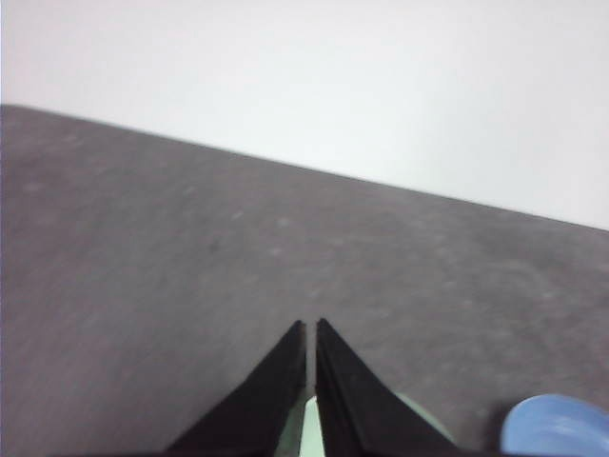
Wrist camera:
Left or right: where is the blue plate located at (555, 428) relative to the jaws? right
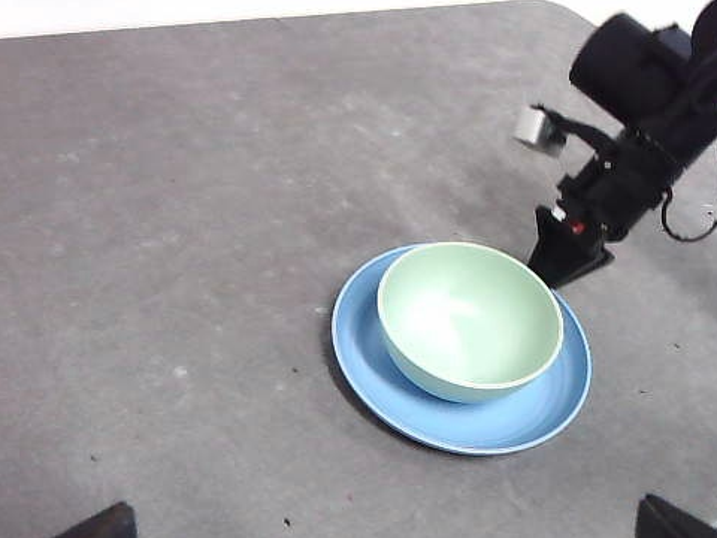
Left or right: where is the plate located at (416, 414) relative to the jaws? right
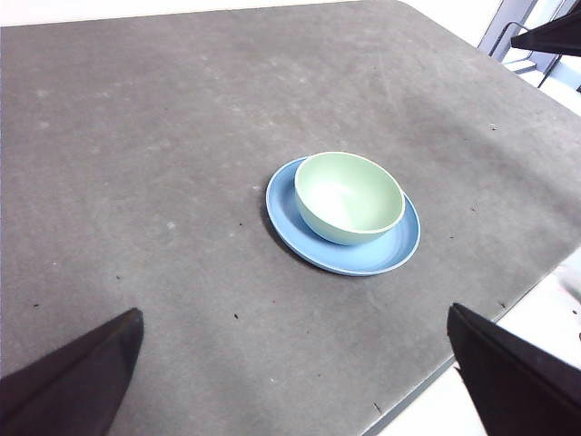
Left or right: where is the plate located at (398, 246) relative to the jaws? right
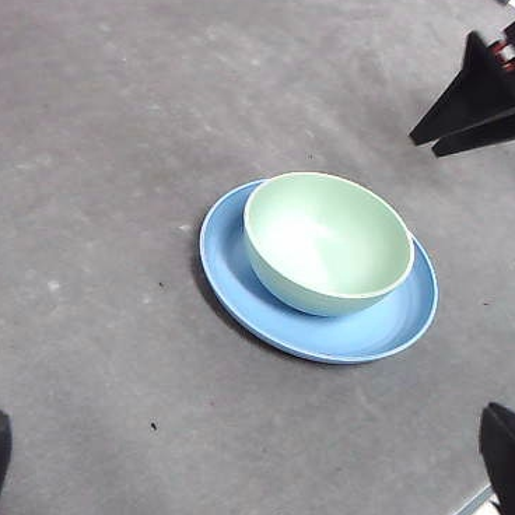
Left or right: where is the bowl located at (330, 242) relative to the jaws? right
